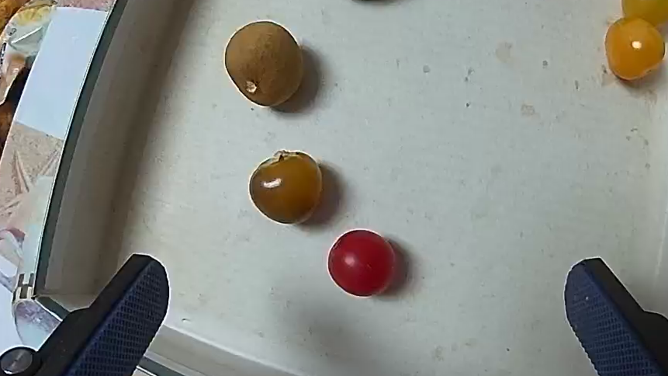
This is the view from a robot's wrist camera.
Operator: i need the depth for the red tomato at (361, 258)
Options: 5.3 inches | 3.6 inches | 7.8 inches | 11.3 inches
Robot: 5.3 inches
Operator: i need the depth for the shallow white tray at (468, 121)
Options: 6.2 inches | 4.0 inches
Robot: 6.2 inches
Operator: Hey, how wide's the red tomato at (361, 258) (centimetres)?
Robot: 2.0 centimetres
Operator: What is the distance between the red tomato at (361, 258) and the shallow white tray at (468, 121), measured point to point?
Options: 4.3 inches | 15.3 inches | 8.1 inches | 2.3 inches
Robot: 2.3 inches
